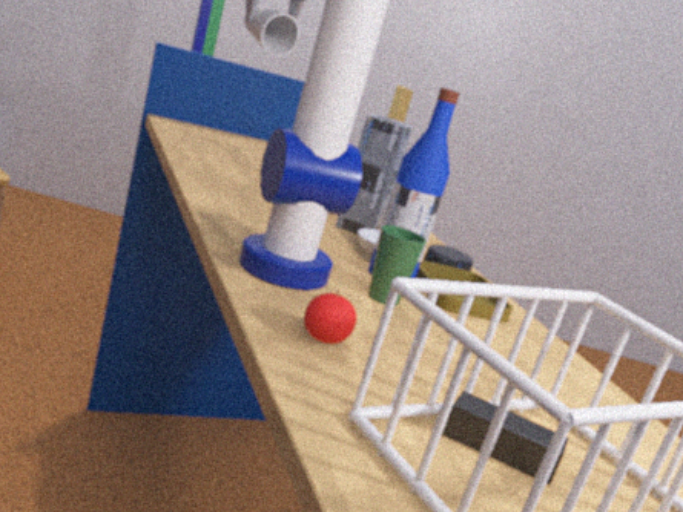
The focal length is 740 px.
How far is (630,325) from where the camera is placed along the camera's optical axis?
2.551 ft

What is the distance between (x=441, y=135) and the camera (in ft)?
3.604

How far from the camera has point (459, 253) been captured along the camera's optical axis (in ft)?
4.265

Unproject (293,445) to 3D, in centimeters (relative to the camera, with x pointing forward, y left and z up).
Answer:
(65.0, 4.2, -16.7)

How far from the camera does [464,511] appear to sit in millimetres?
572

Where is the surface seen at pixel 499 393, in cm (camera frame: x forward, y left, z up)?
(80.3, -17.4, -15.1)

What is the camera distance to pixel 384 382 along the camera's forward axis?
0.814 metres

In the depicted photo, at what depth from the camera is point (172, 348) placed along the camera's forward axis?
7.000 ft

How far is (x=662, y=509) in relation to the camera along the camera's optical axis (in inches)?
24.65

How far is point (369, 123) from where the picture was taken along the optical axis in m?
1.311

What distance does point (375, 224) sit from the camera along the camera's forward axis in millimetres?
1346

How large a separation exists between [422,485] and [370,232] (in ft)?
2.381

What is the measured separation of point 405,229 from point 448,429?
403 millimetres

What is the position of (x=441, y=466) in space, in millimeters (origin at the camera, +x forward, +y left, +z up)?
(678, -93, -196)
